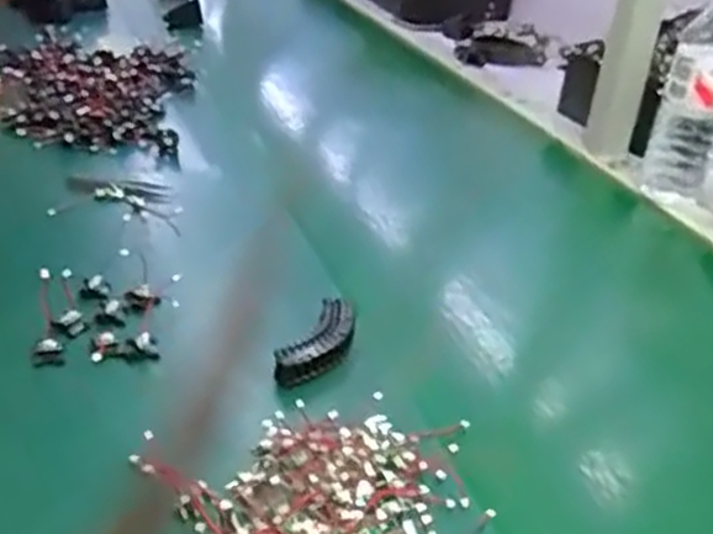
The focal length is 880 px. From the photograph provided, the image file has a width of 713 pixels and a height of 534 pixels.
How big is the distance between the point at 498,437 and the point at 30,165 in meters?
0.777

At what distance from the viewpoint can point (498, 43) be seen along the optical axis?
1595 mm

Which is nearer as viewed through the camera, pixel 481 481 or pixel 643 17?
pixel 643 17

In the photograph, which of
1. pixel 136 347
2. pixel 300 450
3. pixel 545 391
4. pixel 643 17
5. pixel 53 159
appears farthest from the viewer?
pixel 545 391

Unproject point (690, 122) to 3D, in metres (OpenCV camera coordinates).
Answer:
(0.340, -0.147, 0.938)

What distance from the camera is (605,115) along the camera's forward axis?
1082mm

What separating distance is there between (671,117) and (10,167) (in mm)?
698

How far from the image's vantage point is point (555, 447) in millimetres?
1230

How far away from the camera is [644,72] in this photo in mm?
1060

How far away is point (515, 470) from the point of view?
4.170 feet

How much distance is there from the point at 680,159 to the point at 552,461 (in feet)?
1.535

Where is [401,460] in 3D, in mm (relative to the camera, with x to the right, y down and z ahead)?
(26, 114, 514)

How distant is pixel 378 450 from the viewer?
509 millimetres

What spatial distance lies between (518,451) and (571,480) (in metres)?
0.088

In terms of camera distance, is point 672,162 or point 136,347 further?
point 672,162

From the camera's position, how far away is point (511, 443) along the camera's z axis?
4.237 ft

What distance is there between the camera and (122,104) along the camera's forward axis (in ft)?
3.289

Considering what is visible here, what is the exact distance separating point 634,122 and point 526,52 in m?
0.538

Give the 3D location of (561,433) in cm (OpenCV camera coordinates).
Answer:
(28.2, 23.1, 122.8)

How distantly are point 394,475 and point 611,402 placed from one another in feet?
2.454

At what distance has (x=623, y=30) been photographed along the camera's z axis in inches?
41.19

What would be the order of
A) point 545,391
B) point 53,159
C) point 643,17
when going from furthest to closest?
point 545,391, point 643,17, point 53,159

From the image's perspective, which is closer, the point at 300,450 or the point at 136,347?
the point at 300,450
